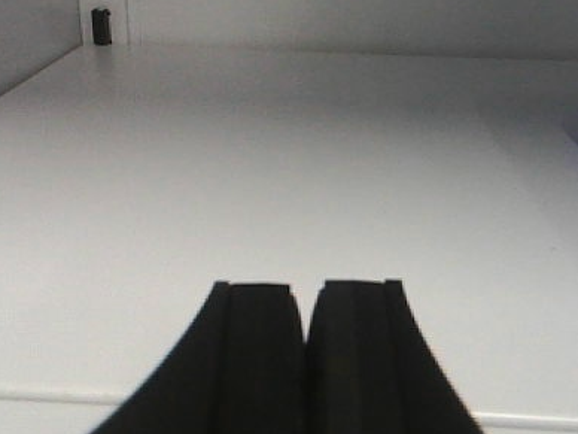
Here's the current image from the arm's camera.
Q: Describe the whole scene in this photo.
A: Two black gripper fingers reach in from the bottom over a wide, mostly empty white surface that looks like a shelf. Pale walls stand at the back and left, with a small dark upright object near the back left corner. A sliver of something dark and bluish shows at the right edge.
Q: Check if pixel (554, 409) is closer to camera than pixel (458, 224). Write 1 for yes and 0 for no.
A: 1
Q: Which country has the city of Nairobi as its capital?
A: Nairobi is the capital of Kenya.
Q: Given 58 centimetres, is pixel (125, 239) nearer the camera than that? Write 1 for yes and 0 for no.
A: 1
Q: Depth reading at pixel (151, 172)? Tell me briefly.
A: The distance from the camera to pixel (151, 172) is 30.8 centimetres.
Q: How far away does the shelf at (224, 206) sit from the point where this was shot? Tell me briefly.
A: In this image, the depth of the shelf at (224, 206) is roughly 28.0 centimetres.
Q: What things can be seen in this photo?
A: A broad white surface, pale walls, a small dark upright object, two black gripper fingers and a bit of something dark bluish at the right edge.
